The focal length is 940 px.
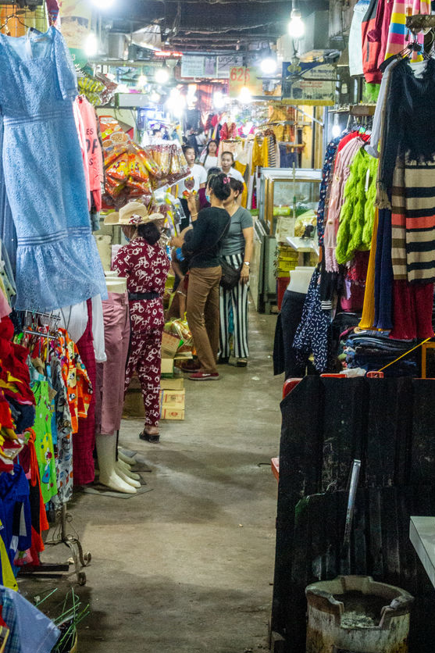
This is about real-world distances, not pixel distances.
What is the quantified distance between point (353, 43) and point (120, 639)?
13.2ft

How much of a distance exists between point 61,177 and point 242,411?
474 cm

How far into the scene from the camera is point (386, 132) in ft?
15.5

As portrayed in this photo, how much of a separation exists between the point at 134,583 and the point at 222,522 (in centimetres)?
104

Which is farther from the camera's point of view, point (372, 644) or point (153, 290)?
point (153, 290)

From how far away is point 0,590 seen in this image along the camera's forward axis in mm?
2402

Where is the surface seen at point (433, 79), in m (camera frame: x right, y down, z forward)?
(1.09, -1.24, 4.71)

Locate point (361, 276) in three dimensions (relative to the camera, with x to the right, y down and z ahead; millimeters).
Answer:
(931, -326, 6098)

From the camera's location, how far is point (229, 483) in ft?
21.9

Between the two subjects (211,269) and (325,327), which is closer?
(325,327)

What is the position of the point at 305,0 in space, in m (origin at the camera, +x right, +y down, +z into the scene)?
(1.77, -6.54, 18.63)

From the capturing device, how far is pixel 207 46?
32.0 m

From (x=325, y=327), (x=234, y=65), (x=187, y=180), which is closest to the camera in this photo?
(x=325, y=327)

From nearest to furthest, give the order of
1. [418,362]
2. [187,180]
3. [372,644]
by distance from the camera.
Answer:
[372,644] < [418,362] < [187,180]

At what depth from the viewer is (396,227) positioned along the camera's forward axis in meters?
4.85

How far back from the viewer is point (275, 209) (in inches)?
484

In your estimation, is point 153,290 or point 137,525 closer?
point 137,525

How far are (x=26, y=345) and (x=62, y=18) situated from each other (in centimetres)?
652

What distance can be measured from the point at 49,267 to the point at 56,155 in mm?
493

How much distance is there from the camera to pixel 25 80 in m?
4.01

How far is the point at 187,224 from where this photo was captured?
1098cm

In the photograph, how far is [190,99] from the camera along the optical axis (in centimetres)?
3608

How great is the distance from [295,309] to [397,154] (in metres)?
2.84
